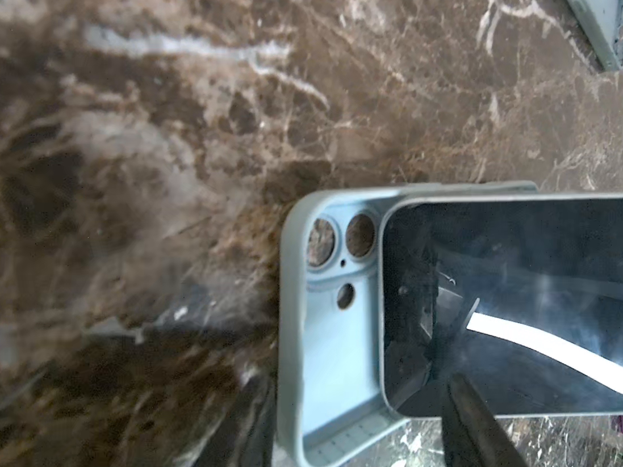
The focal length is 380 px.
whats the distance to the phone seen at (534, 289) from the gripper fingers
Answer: about 0.064 m
